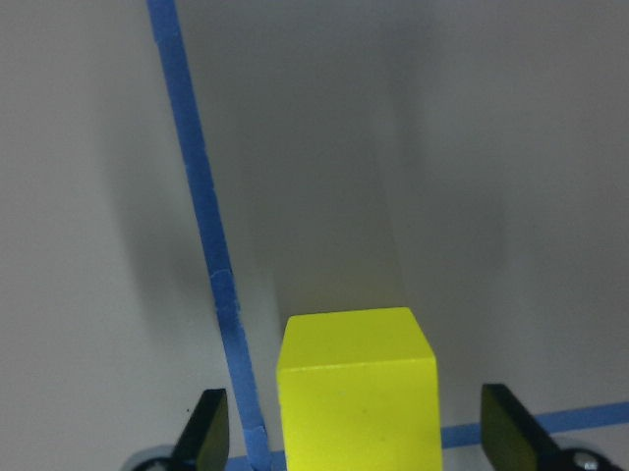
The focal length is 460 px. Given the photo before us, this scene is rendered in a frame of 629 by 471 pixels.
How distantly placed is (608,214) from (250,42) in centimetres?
15.4

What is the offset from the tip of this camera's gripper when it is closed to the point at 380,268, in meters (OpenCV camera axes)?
(0.013, -0.045, 0.025)

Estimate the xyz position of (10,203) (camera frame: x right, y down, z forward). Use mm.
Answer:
(-125, -14, 185)

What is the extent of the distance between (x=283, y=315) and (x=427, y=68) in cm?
11.3

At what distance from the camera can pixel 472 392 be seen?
0.634 ft

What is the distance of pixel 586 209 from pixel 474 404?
0.092 meters

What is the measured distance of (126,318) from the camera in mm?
192

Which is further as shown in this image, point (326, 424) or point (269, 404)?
point (269, 404)

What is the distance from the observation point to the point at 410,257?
184 mm

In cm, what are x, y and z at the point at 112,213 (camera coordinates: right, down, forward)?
(-8.3, -1.0, 18.4)

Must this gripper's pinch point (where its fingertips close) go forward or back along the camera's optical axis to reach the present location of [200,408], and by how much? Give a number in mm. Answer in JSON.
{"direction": "back", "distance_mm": 27}

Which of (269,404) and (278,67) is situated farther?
(269,404)

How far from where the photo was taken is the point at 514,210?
7.08 inches

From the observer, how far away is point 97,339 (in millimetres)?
193

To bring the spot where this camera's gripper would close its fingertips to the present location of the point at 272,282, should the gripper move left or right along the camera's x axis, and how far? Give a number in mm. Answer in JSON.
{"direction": "left", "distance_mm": 31}

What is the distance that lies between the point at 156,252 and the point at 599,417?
0.653ft

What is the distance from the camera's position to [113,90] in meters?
0.176

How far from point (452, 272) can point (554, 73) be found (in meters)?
0.085

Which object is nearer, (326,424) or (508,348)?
(326,424)

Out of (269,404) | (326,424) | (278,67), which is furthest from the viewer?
(269,404)

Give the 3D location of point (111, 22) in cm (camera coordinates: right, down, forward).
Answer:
(-7.8, -8.2, 17.2)

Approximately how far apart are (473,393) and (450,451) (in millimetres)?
29

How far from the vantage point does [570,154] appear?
176mm

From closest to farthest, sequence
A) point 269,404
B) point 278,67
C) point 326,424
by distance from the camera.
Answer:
1. point 326,424
2. point 278,67
3. point 269,404

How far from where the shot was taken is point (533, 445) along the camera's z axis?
0.111m

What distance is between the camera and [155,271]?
0.616ft

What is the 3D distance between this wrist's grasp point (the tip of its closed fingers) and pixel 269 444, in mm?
61
